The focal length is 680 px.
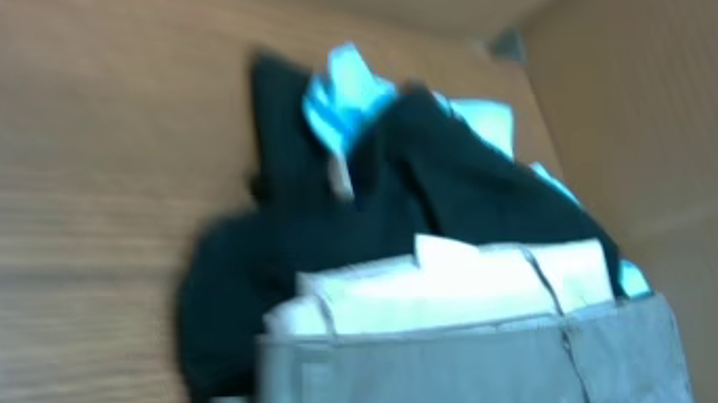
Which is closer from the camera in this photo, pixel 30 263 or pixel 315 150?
pixel 30 263

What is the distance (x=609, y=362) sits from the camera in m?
0.30

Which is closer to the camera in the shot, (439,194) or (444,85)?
(439,194)

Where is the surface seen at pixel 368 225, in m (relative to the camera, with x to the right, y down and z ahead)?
(0.004, 0.011, 0.314)

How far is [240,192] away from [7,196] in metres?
0.10

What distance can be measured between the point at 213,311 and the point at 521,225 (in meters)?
0.18

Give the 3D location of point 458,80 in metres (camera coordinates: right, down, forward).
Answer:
(0.067, -0.081, 0.477)

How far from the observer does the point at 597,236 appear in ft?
1.28

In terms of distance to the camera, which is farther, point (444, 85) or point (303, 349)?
point (444, 85)

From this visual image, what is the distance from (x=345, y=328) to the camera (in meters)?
0.27

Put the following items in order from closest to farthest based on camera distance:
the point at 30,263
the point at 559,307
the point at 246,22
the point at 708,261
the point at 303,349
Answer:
the point at 303,349 < the point at 30,263 < the point at 559,307 < the point at 246,22 < the point at 708,261

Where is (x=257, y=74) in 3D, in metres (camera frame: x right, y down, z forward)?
(-0.052, -0.064, 0.351)

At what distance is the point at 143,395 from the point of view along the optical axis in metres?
0.25

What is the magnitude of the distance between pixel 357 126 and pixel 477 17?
0.645 ft

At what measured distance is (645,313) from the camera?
325 millimetres

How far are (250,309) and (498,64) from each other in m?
0.32

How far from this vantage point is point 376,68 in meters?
0.43

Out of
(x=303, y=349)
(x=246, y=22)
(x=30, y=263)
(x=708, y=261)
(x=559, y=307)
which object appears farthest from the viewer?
(x=708, y=261)

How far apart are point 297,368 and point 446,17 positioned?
0.33m

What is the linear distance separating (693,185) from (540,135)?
0.365 ft

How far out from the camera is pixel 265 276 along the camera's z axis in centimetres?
28.9

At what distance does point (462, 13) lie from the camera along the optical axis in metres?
0.48

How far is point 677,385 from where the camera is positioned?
32.4 cm
